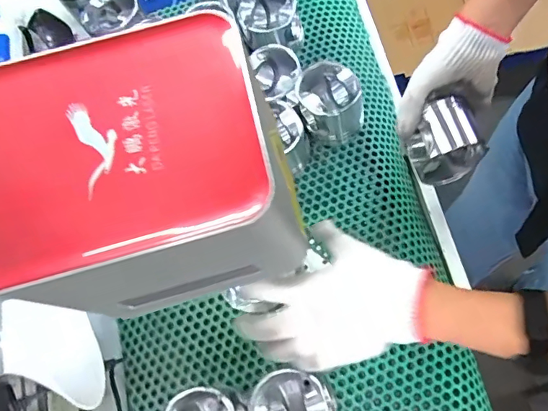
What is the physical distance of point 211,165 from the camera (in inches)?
7.67

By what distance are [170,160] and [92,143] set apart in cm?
3.4

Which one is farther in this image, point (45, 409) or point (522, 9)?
point (45, 409)

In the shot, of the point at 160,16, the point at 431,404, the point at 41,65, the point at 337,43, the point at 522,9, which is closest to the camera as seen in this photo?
the point at 41,65

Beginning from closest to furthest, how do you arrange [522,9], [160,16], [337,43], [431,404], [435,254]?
1. [522,9]
2. [431,404]
3. [435,254]
4. [337,43]
5. [160,16]

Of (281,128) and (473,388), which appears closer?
(473,388)

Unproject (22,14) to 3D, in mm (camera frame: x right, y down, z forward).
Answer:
(-370, -288, 775)

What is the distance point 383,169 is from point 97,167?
17.50 inches

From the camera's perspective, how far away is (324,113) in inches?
22.14

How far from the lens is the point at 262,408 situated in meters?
0.472

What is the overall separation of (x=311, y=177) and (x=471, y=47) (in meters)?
0.250

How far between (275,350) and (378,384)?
14.8cm

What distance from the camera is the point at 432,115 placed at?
46.7 centimetres

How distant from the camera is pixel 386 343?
39.7 cm

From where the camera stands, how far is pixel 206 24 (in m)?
0.214

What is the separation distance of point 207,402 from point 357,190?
290 millimetres

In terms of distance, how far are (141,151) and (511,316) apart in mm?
287

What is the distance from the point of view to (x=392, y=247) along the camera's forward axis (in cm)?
55.3

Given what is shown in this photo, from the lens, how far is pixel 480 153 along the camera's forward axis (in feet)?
1.562

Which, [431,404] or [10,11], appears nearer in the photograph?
[431,404]

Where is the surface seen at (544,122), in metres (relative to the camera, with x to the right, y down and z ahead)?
(0.251, -0.078, 0.408)

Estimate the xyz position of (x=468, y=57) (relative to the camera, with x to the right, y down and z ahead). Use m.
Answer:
(0.191, -0.146, 0.441)

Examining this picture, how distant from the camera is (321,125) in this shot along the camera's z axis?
578 mm
